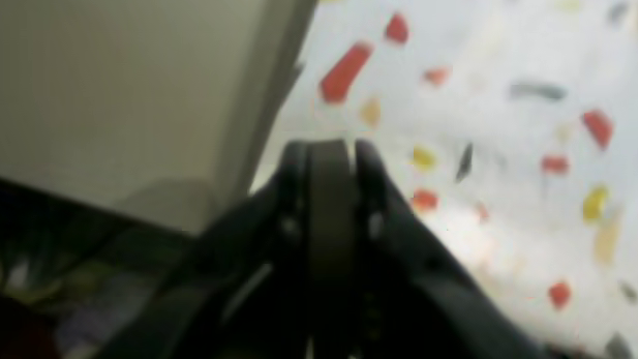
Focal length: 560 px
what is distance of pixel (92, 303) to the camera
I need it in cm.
roughly 86.1 centimeters
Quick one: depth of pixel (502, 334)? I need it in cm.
roughly 7.2 centimeters
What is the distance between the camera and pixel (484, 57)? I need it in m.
roughly 0.179 meters
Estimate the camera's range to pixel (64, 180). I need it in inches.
roughly 7.1 inches
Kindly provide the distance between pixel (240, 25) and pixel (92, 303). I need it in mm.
roughly 793 millimeters
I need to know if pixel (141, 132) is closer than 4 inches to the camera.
no
